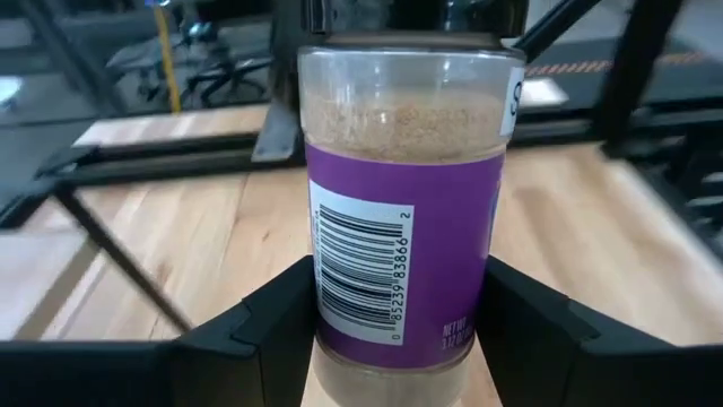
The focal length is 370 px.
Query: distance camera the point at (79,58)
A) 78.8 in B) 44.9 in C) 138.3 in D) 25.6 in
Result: A)
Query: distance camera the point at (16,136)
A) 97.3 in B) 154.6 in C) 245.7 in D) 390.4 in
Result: A)
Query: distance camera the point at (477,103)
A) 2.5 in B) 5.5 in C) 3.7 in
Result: A)
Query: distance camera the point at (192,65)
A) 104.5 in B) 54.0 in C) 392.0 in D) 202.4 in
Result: A)
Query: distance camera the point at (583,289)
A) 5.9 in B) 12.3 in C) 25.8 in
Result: B)
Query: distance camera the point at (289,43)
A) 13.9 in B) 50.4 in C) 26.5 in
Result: A)
